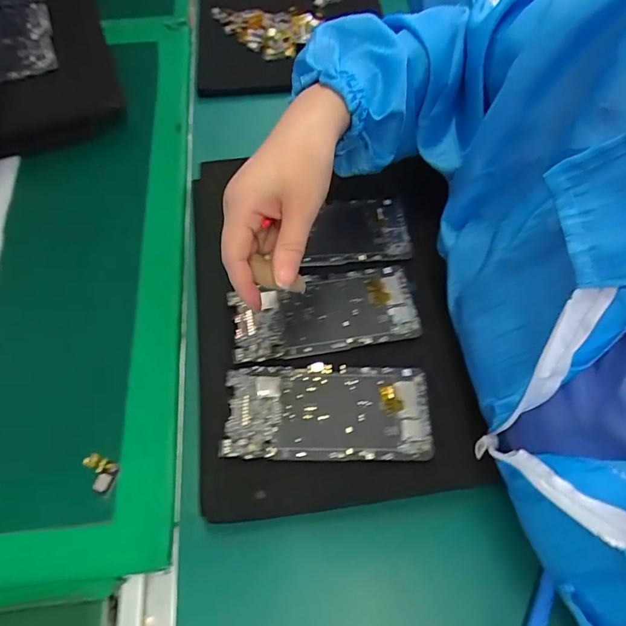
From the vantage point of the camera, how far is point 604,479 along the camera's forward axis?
0.22 metres

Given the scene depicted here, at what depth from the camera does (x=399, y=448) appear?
1.161 feet

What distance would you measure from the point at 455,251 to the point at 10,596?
414mm

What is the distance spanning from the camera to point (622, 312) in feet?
0.73

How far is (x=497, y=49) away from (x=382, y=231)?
0.549 ft

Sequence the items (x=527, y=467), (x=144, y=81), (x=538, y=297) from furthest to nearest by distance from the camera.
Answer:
(x=144, y=81), (x=538, y=297), (x=527, y=467)

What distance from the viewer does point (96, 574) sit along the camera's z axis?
33.8 cm

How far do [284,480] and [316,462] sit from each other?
0.090ft

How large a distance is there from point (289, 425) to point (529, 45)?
29.7 cm

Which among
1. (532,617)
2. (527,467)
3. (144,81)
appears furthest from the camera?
(144,81)

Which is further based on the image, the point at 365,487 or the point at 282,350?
the point at 282,350

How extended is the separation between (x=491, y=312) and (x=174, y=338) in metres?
0.28

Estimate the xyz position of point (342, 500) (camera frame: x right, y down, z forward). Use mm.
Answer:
(22, 137, 348)

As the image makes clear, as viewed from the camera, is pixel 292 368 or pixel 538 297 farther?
pixel 292 368

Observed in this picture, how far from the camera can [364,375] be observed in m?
0.38

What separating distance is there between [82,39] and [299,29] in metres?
0.26

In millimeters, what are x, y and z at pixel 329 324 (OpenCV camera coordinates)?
(14, 9, 401)

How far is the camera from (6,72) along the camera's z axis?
544 mm

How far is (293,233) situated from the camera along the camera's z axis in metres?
0.31

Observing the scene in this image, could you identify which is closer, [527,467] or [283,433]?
[527,467]

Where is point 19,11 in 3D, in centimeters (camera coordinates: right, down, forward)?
(-38.7, -39.8, 62.6)

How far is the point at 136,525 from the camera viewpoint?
353 mm

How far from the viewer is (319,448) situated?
0.35 m
